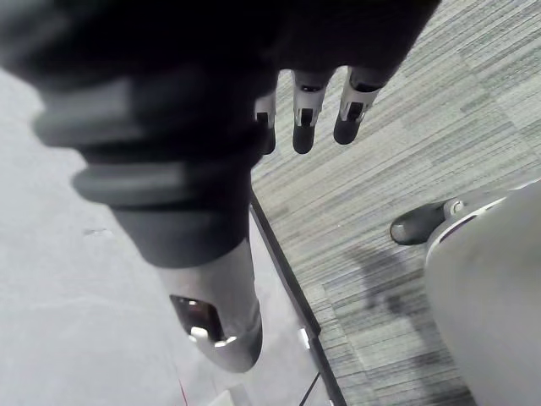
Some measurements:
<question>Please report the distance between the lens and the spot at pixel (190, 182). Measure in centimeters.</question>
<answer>About 5.0 cm</answer>
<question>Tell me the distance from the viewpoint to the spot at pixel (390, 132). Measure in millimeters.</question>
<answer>About 592 mm</answer>
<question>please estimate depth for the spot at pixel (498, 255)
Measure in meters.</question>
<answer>About 0.159 m</answer>
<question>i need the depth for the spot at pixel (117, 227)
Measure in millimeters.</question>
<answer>About 370 mm</answer>
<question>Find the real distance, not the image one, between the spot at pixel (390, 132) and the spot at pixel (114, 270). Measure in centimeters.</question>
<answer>About 61.0 cm</answer>
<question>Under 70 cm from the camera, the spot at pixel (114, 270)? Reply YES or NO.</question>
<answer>YES</answer>
